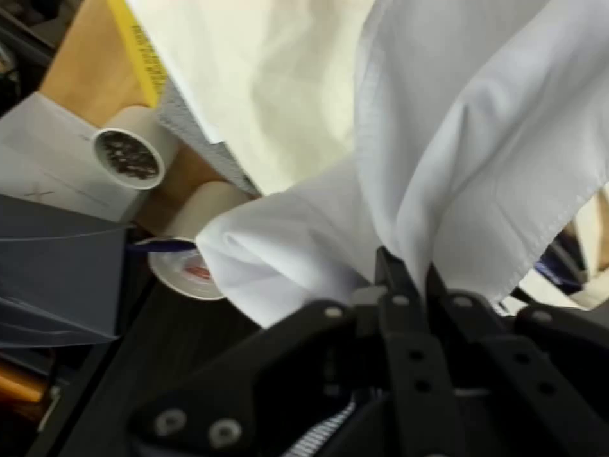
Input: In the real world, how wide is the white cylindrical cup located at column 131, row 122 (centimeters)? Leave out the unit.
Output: 8
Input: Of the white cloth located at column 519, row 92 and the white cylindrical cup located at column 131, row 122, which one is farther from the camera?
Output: white cylindrical cup
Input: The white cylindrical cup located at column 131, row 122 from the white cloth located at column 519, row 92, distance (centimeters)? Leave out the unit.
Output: 42
